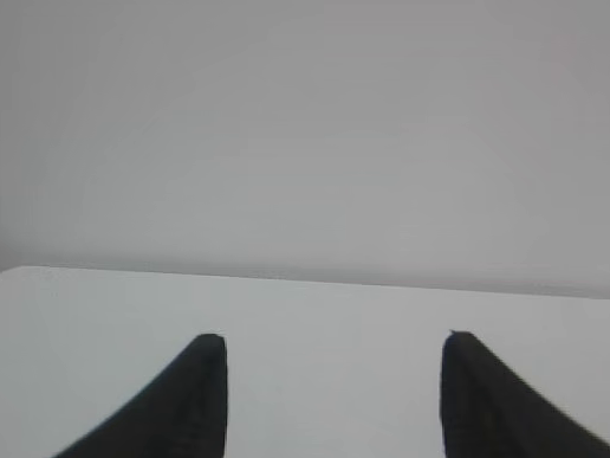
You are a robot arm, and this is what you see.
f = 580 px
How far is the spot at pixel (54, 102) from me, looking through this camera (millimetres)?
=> It's roughly 506 mm from the lens.
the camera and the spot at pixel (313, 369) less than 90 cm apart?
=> yes
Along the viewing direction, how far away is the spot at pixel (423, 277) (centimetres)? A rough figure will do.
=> It's about 60 cm away.
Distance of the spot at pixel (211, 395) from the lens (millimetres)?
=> It's 102 mm away.
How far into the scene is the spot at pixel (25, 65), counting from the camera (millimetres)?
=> Looks like 487 mm.
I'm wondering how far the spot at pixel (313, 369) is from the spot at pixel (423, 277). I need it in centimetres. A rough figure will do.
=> Somewhere around 18 cm.
